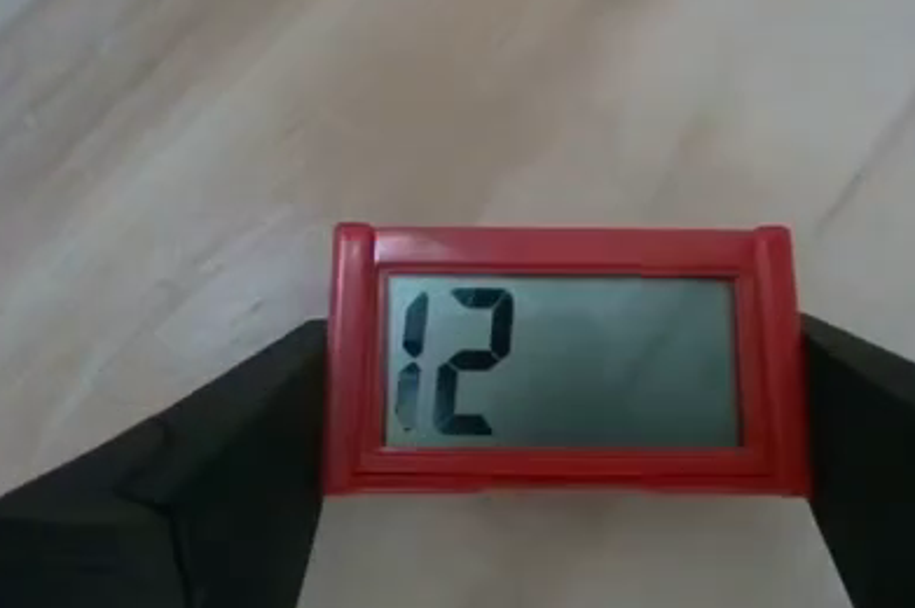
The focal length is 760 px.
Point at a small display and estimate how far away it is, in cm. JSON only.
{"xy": [534, 361], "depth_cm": 10.0}
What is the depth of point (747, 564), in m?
0.110
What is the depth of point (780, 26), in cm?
13.3
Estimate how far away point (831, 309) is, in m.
0.121
